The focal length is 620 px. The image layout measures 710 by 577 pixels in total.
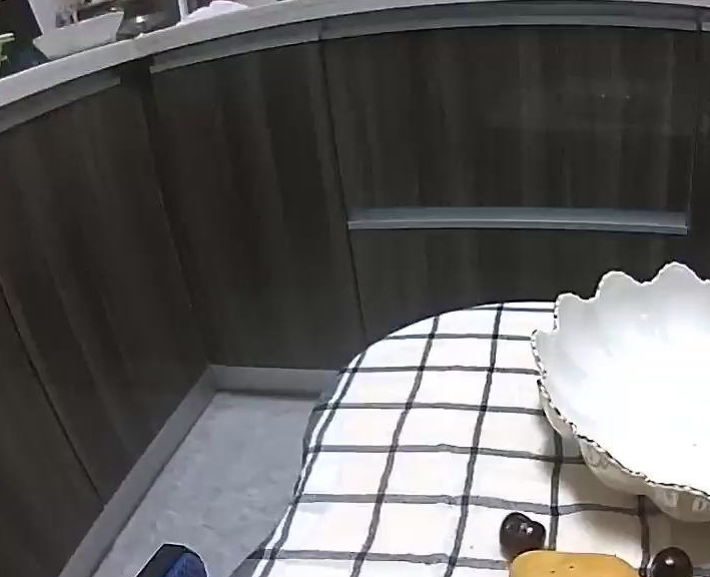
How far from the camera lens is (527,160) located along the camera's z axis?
960mm

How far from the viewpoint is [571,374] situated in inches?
18.02

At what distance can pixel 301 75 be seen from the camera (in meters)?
1.006

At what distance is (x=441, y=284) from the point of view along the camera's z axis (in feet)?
3.648

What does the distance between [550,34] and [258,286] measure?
0.729 metres

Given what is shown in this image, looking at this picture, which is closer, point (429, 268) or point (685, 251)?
point (685, 251)

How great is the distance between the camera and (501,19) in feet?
2.839

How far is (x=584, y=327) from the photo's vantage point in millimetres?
486

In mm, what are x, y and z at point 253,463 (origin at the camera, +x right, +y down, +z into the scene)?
(-210, 344, 1196)

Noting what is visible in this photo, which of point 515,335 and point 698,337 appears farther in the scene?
point 515,335

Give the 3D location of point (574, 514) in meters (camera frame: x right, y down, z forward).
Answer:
(0.144, 0.149, 0.370)

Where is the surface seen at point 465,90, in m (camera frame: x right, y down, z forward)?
(0.165, -0.319, 0.939)

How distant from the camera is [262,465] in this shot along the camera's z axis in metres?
1.185

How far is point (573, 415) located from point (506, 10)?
2.231ft

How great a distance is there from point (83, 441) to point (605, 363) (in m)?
0.875

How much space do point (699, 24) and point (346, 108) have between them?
22.88 inches

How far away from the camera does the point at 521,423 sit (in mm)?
463

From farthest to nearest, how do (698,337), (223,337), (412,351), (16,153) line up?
(223,337)
(16,153)
(412,351)
(698,337)

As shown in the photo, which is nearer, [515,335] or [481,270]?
[515,335]

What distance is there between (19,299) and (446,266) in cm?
72.5

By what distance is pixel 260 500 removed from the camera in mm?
1099

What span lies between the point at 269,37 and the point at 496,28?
375mm

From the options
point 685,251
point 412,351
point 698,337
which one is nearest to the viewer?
point 698,337
